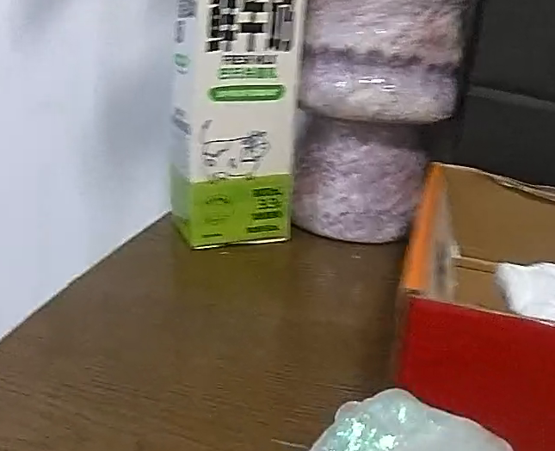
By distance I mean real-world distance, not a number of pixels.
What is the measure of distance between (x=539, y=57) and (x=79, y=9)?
44.2 centimetres

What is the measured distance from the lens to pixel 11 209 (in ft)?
2.297

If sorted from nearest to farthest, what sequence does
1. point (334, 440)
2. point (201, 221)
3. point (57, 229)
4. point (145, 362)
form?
1. point (334, 440)
2. point (145, 362)
3. point (201, 221)
4. point (57, 229)

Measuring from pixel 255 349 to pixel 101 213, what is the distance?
395 millimetres

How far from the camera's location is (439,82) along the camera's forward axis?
426 mm

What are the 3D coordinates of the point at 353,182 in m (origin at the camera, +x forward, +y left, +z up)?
(0.457, -0.053, 0.031)

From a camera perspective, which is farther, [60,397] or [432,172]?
[432,172]

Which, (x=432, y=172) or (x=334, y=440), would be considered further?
(x=432, y=172)

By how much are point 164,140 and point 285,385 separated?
1.253ft

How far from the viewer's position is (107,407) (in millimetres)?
267

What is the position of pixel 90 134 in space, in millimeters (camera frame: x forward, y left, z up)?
(643, 194, 97)

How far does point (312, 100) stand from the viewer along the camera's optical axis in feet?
1.432

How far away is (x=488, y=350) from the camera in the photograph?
21.0 cm

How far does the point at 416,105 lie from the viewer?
0.423 meters

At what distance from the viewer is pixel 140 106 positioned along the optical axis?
0.618 m

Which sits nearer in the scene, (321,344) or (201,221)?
(321,344)

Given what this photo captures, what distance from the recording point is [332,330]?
34.2 cm

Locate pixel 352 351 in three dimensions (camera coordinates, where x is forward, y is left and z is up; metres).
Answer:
(0.320, -0.038, -0.064)

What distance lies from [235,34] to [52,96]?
32.1 centimetres

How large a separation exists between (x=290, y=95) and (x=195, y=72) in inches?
2.64

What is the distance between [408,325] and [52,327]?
0.206 meters

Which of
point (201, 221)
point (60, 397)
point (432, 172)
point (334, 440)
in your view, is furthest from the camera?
point (201, 221)

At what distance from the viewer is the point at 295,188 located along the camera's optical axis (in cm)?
49.0
